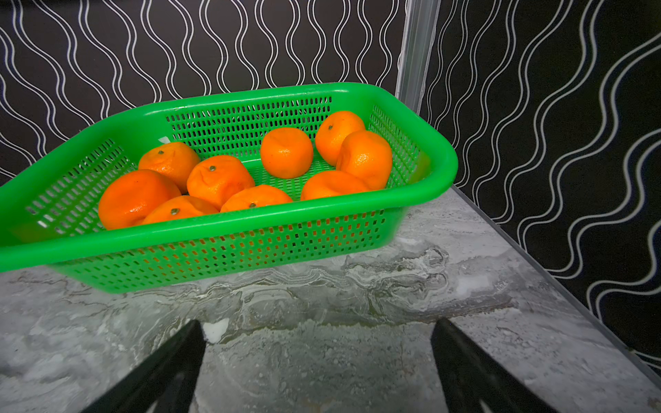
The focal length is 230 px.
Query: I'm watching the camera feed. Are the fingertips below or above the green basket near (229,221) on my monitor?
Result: below
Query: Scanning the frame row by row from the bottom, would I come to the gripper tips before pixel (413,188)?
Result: yes
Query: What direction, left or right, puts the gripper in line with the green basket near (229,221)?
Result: left
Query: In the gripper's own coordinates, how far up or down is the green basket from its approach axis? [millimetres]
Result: 11 mm up
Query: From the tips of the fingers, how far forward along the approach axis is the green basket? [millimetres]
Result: 66 mm
